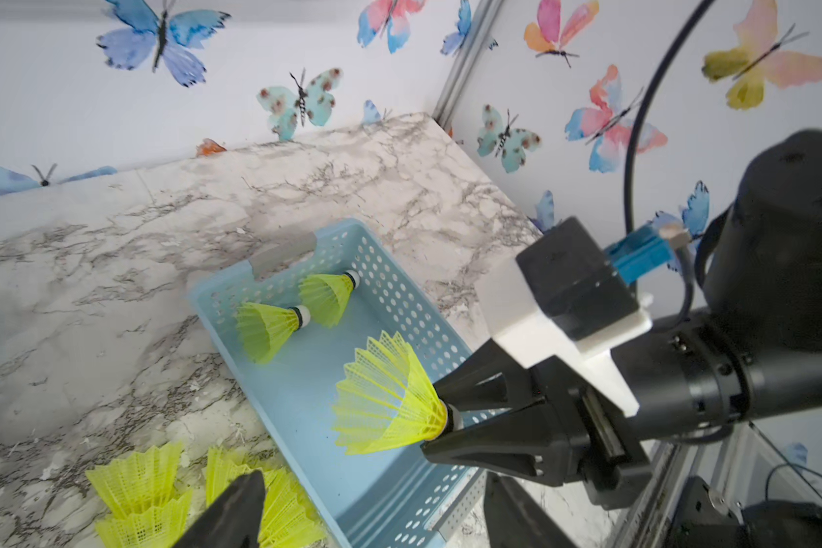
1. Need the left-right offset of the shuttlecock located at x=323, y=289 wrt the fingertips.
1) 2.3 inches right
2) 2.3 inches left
2
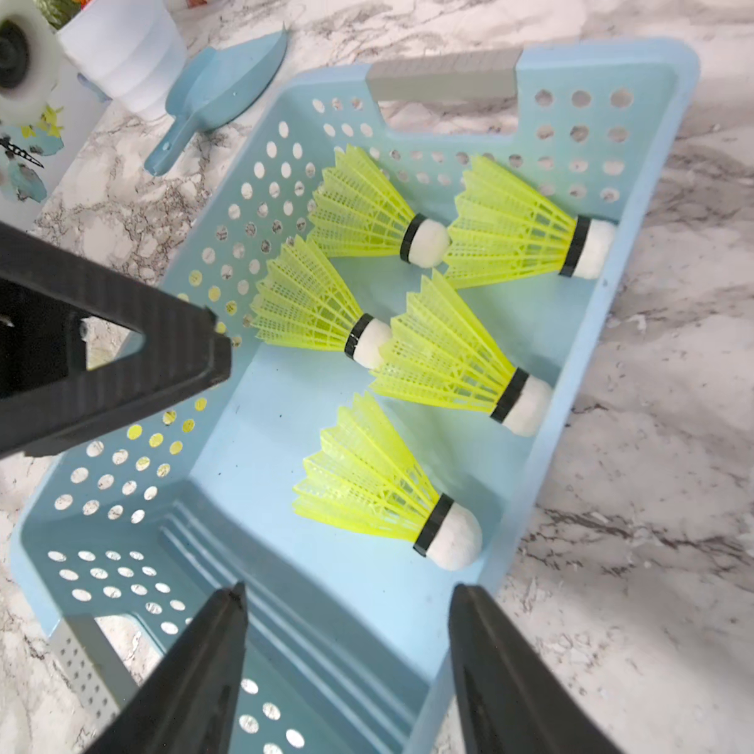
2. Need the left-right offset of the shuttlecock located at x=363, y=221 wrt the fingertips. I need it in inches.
0.6 inches right
